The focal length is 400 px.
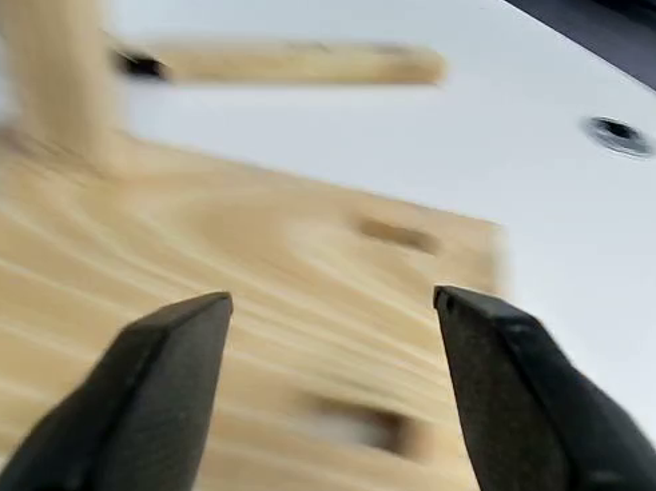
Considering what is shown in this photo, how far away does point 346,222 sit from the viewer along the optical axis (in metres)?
0.19

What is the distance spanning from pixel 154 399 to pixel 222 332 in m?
0.03

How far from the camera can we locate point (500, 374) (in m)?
0.07

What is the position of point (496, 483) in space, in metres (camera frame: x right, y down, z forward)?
(0.029, 0.041, 0.068)

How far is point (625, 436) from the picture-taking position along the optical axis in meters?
0.05

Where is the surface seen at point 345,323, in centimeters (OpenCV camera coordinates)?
(0.7, 2.9, 14.9)

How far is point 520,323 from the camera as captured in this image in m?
0.07

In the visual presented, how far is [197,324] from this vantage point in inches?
3.22

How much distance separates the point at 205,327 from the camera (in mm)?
86

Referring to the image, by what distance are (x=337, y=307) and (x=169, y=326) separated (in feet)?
0.29

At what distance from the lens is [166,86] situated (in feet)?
0.88

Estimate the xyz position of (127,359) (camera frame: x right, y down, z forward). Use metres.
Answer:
(-0.032, 0.018, 0.066)

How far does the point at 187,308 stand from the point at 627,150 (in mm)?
345

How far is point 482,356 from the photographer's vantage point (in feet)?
0.24

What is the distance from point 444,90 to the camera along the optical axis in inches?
12.42
